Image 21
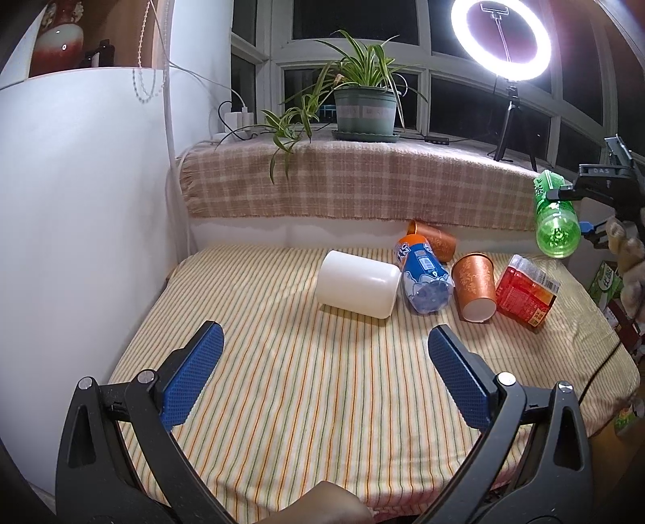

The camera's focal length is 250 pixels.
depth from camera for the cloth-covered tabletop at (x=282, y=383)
23.4cm
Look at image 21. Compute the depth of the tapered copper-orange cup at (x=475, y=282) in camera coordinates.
29.0cm
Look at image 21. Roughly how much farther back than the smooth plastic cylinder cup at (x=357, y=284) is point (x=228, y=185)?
13.5cm
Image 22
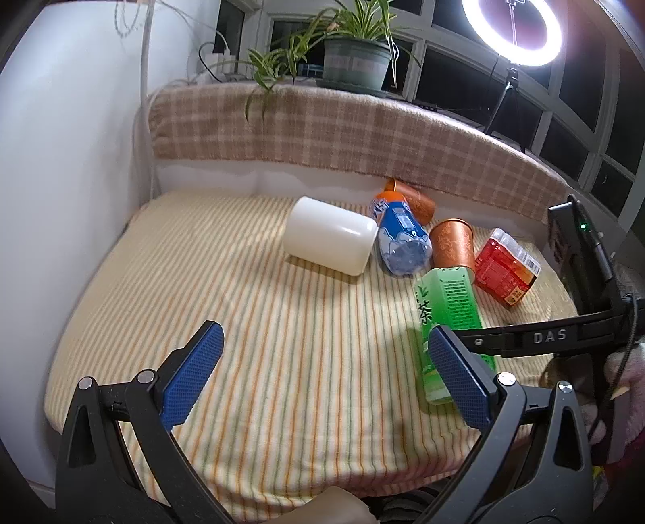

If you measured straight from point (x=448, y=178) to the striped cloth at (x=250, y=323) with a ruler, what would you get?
40.8cm
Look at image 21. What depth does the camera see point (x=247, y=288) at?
37.1cm
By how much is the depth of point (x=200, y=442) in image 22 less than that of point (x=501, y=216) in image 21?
27.4cm
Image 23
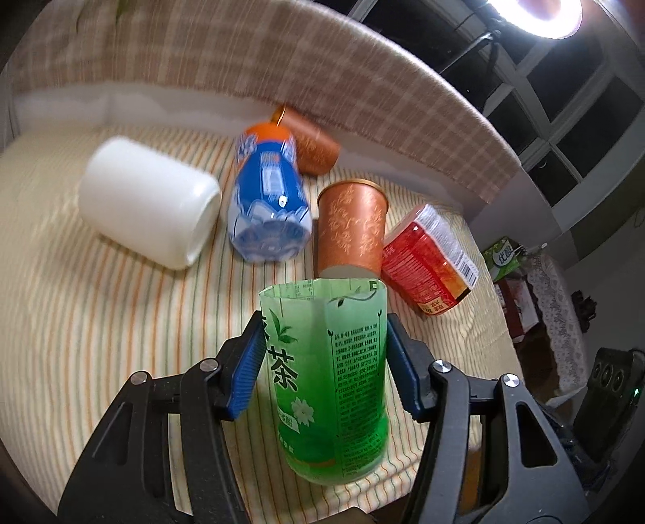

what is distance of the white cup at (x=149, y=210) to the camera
11.9cm
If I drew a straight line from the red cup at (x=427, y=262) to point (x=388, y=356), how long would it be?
13.8cm
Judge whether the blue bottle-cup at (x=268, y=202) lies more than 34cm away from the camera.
no
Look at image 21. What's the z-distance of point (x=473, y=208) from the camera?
41.0cm
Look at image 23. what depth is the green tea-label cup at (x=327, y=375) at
9.1cm
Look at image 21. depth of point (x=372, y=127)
44.5cm
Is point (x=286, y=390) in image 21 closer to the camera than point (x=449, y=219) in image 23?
yes
